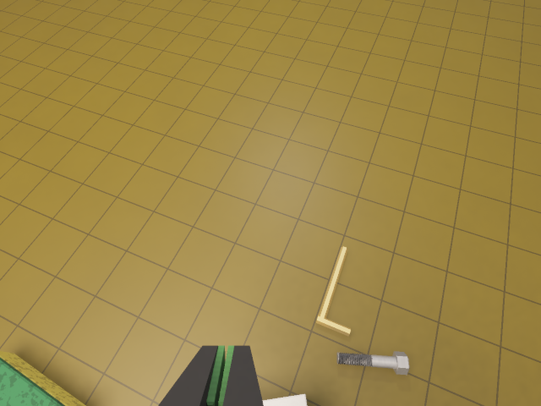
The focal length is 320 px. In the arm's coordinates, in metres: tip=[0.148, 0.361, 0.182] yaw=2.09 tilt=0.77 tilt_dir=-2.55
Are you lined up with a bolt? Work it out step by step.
Bolt: at (377, 361)
Where the gripper would land if lowered straight down: (262, 382)
Offset right in the picture ≈ 0.080 m
Offset up in the picture ≈ 0.012 m
Picture right, in the arm's axes = (cos(yaw), sin(yaw)) = (cos(2.09), sin(2.09)) = (-0.496, 0.868)
Picture up, in the arm's axes = (-sin(yaw), cos(yaw)) = (-0.868, -0.496)
Move = offset right * picture right + offset up * picture up = 0.080 * (-0.496, 0.868) + 0.012 * (-0.868, -0.496) = (-0.050, 0.063) m
Target = tip + move = (0.148, 0.361) + (-0.050, 0.063) = (0.098, 0.424) m
Length of the move = sqrt((-0.050)^2 + 0.063^2) = 0.080 m
Lined up (within 0.02 m)? 0.080 >= 0.02, so no
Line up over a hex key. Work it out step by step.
Hex key: at (330, 296)
Where the gripper would land if lowered straight down: (262, 382)
Offset right in the picture ≈ 0.052 m
Offset up in the picture ≈ 0.058 m
Picture right, in the arm's axes = (cos(yaw), sin(yaw)) = (cos(2.09), sin(2.09)) = (-0.496, 0.868)
Picture up, in the arm's axes = (-sin(yaw), cos(yaw)) = (-0.868, -0.496)
Move = offset right * picture right + offset up * picture up = 0.052 * (-0.496, 0.868) + 0.058 * (-0.868, -0.496) = (-0.076, 0.016) m
Target = tip + move = (0.148, 0.361) + (-0.076, 0.016) = (0.072, 0.377) m
Length of the move = sqrt((-0.076)^2 + 0.016^2) = 0.078 m
Already lined up (within 0.02 m)? 0.078 >= 0.02, so no
